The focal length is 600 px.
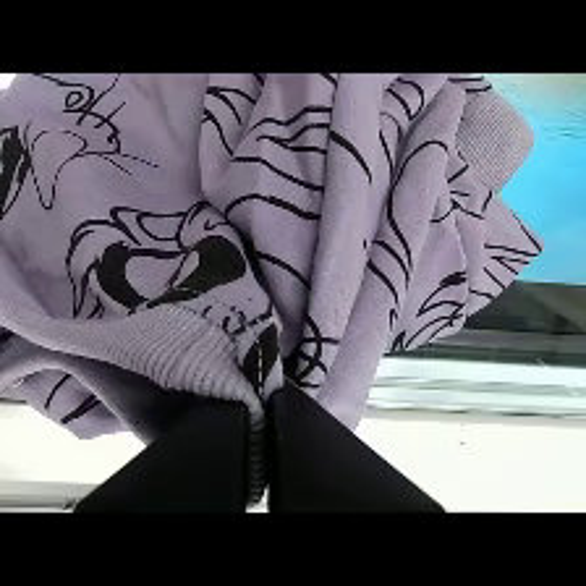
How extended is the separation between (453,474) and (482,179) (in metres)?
0.224

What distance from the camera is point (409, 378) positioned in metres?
0.429

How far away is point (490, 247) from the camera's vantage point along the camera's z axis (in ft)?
1.202

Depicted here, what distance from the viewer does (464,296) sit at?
0.359m

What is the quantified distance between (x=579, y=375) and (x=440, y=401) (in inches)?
3.95

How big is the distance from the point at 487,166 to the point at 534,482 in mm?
251

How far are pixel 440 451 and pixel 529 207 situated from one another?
0.608ft

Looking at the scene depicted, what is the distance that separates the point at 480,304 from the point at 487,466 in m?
0.148

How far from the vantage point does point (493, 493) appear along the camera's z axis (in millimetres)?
462

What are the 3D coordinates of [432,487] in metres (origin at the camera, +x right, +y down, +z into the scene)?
(0.137, 0.125, 0.459)

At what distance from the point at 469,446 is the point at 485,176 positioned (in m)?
0.202

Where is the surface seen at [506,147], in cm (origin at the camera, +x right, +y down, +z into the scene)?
(15.2, -10.6, 36.1)

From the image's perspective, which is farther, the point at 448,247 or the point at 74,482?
the point at 74,482

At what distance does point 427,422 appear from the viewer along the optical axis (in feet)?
1.450

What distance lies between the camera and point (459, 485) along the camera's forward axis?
18.08 inches

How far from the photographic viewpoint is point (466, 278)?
0.357 meters

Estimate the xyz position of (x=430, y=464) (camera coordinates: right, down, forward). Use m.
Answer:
(0.133, 0.106, 0.453)

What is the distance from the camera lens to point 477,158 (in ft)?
1.165

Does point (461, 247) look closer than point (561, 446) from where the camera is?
Yes

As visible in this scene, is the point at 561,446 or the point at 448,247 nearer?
the point at 448,247

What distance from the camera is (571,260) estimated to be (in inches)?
15.81
